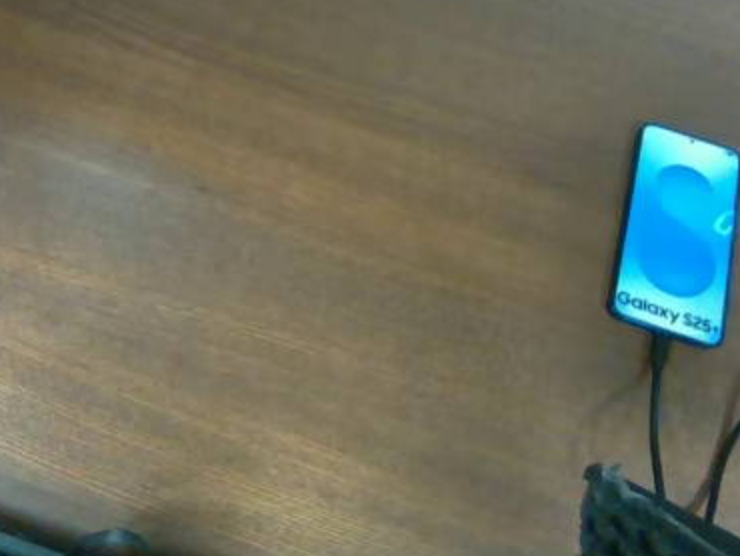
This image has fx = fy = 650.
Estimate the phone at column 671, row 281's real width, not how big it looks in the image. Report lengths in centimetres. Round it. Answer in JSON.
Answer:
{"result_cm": 8}
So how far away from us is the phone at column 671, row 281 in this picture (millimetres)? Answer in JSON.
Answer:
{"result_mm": 430}
